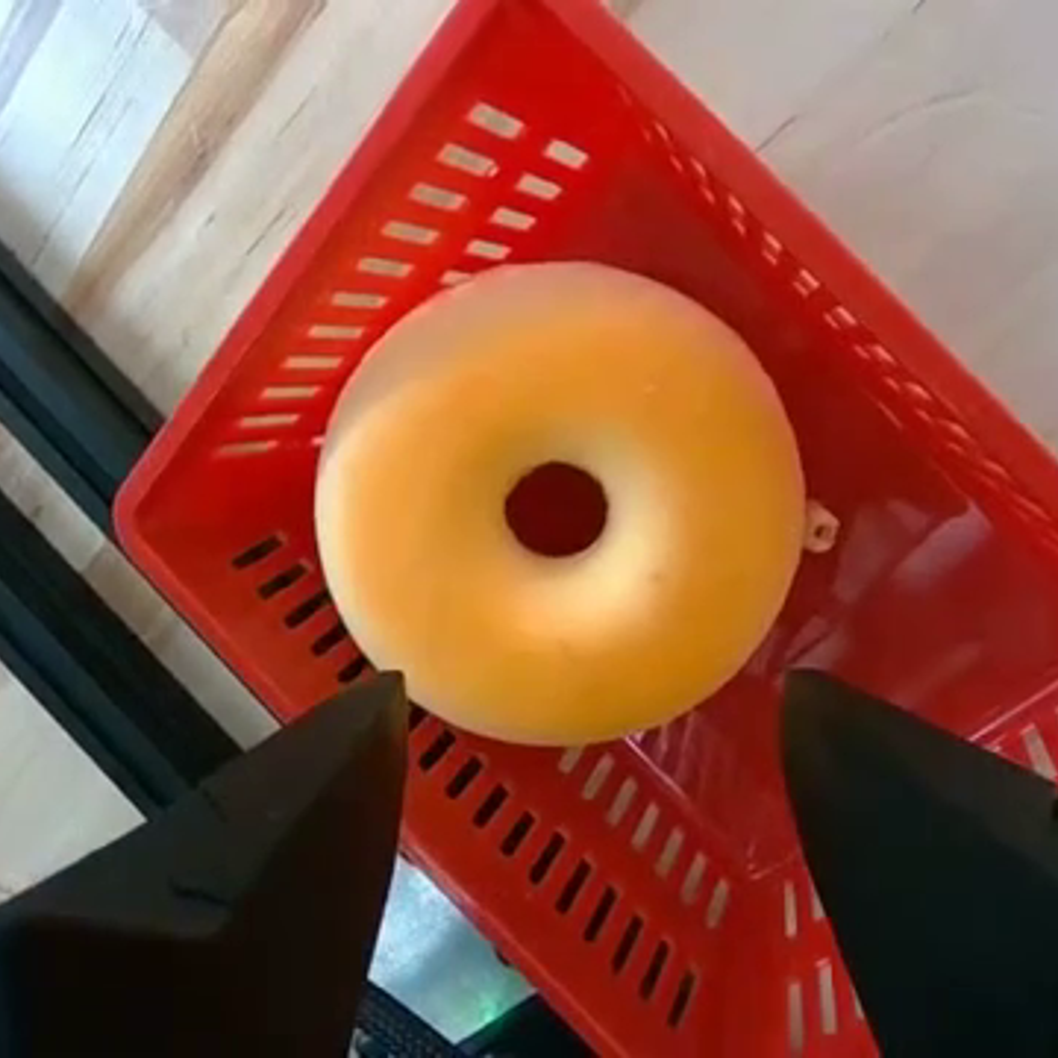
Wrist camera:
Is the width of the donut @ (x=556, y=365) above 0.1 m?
No
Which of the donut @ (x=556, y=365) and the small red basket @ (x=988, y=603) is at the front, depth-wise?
donut
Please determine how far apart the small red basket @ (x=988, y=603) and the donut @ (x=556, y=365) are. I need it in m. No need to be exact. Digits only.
0.09
